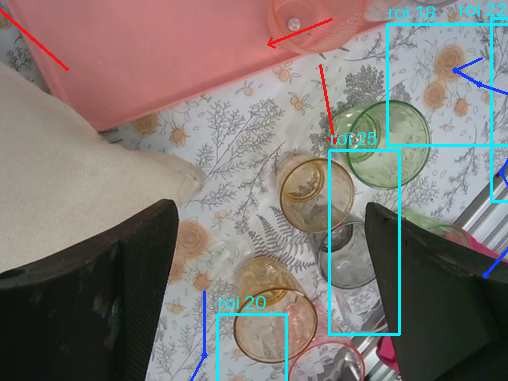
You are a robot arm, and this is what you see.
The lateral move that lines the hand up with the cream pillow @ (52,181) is 15.8 centimeters to the left.
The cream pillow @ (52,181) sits 25.7 centimeters from the camera.
